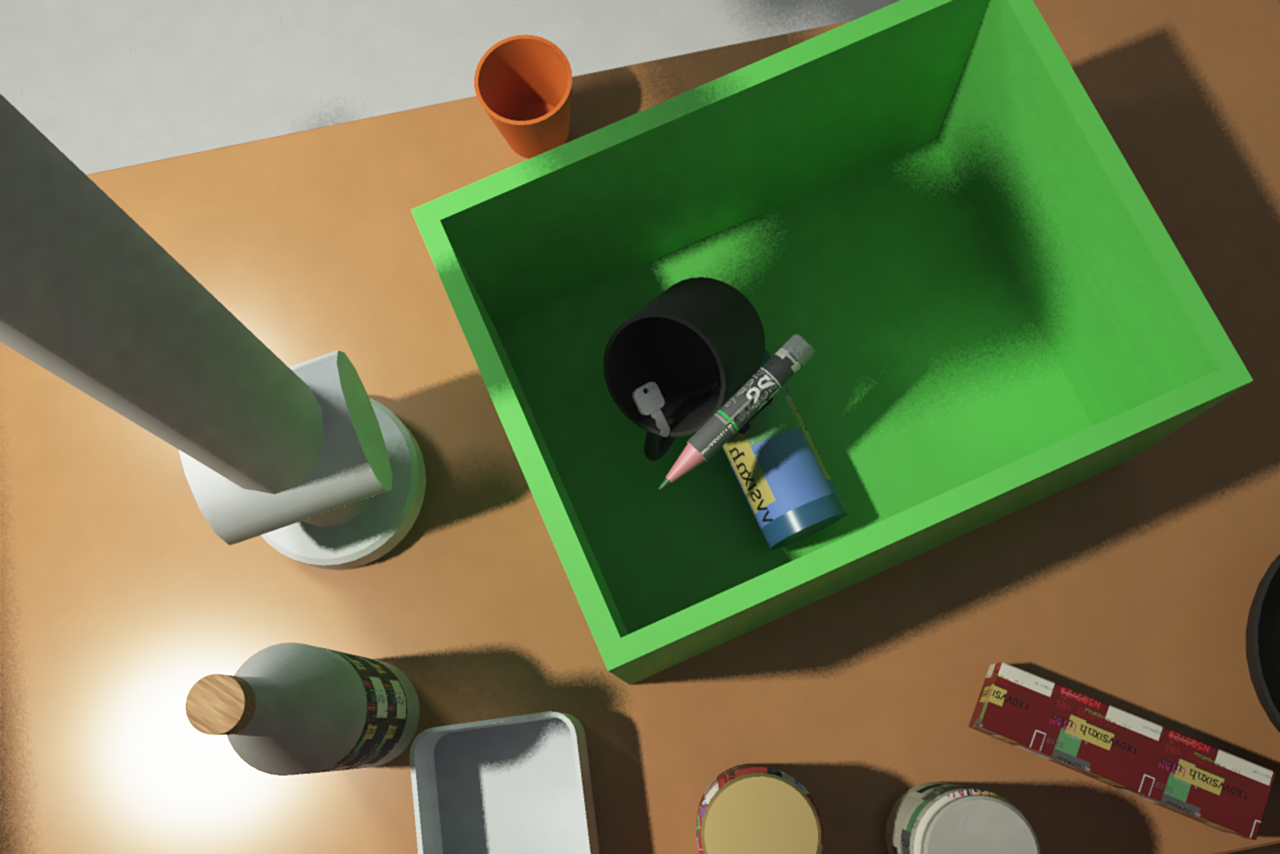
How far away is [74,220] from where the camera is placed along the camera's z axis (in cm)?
49.3

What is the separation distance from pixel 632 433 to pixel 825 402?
0.146 m

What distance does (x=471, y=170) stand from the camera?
40.64 inches

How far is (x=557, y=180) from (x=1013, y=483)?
32.7cm

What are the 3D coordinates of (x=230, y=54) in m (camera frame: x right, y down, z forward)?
(-0.560, -0.509, 1.785)

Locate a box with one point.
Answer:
[1123,750]

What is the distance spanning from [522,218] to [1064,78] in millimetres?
343

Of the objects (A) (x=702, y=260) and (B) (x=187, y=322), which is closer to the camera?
(B) (x=187, y=322)

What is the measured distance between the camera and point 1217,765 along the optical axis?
2.838 ft

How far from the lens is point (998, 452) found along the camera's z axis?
958 mm

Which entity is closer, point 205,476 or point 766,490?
point 205,476

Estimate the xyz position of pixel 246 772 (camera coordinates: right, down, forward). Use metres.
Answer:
(-0.281, 0.247, 0.934)

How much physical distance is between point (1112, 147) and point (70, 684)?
31.57 inches

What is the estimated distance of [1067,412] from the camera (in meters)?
0.962

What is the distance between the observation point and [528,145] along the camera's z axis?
3.269 feet

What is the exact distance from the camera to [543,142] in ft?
3.263

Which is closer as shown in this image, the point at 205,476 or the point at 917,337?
the point at 205,476

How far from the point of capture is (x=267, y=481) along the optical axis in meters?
0.785

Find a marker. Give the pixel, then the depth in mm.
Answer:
(741, 406), 826 mm
